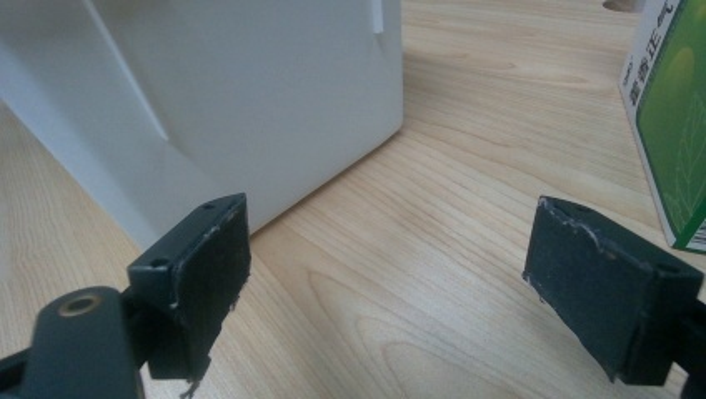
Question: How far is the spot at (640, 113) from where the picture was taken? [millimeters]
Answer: 186 millimeters

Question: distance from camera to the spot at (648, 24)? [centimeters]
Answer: 19.1 centimeters

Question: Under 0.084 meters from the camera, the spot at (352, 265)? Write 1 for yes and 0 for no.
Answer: 0

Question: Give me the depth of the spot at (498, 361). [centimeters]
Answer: 11.9 centimeters

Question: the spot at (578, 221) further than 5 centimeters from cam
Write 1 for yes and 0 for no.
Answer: 1

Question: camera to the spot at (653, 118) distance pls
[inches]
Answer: 6.7 inches

